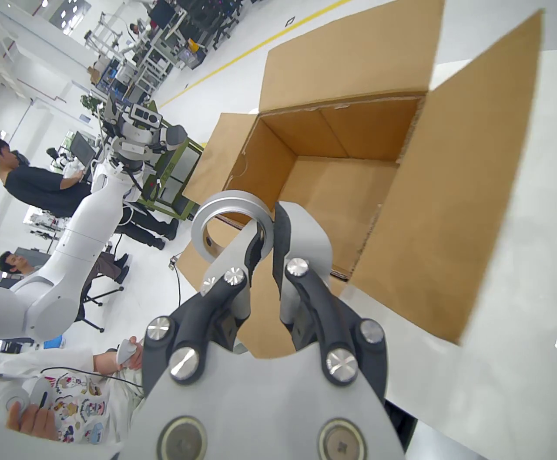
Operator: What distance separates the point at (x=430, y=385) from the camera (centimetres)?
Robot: 25.3 cm.
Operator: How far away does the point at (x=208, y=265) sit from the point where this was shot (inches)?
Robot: 13.8 in.
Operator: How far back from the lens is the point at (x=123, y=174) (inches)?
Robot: 17.6 in.
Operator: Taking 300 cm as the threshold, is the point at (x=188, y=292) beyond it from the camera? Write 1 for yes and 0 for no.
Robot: 0
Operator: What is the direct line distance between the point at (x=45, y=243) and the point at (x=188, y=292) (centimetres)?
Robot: 516.2 cm.
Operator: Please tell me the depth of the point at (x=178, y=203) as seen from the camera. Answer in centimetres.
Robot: 193.3 cm.
